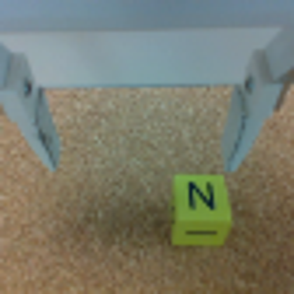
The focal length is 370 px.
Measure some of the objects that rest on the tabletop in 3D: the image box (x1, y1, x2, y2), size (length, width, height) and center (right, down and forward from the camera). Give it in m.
1. yellow-green letter cube: [172, 175, 231, 245]; [0.036, 0.035, 0.035]; [0.033, 0.044, 0.247] m

